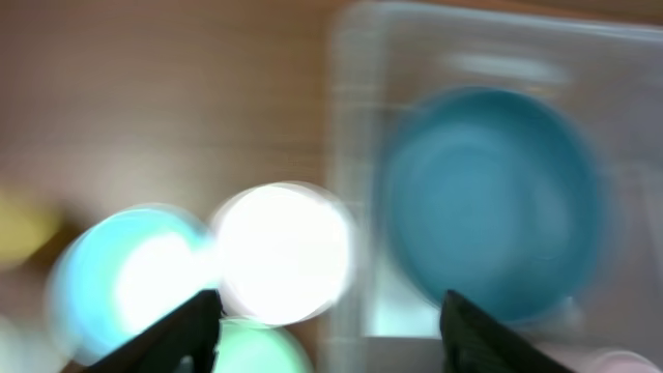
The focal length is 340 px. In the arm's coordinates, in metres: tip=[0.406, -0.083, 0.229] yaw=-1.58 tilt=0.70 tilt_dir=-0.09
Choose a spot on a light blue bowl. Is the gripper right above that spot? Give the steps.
Light blue bowl: at (491, 212)
Spot straight below the gripper: (314, 280)
Offset right in the image ≈ 0.171 m
Offset up in the image ≈ 0.065 m
Image right, in the arm's axes = (cos(yaw), sin(yaw)) = (cos(-1.58), sin(-1.58)) = (-0.009, -1.000)
Image up, in the arm's axes = (-sin(yaw), cos(yaw)) = (1.000, -0.009)
Move = offset right × image right + offset up × image up = 0.171 × (-0.009, -1.000) + 0.065 × (1.000, -0.009) = (0.063, -0.172) m
Goal = tip + move = (0.406, -0.083) + (0.063, -0.172) = (0.469, -0.255) m
Distance to move = √(0.063² + (-0.172)²) = 0.183 m
Lined up (within 0.02 m)? 0.183 ≥ 0.02, so no
